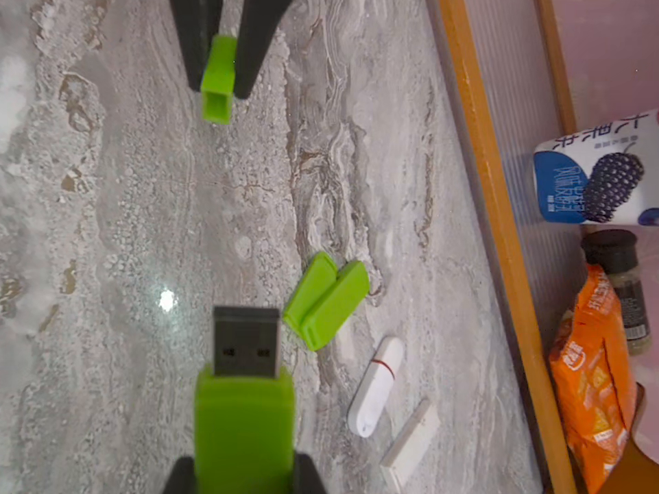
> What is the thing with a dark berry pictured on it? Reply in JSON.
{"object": "blue and white food container"}
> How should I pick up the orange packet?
Grip it gently by an edge so you don't crush or tear it.
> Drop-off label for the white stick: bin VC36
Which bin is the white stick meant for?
Bin VC36
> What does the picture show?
A gripper with green tips is over a marbled surface holding small green and white items, beside a tray with a berry-printed container, a dark-capped jar and an orange packet.
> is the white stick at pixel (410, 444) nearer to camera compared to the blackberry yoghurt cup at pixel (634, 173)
Yes.
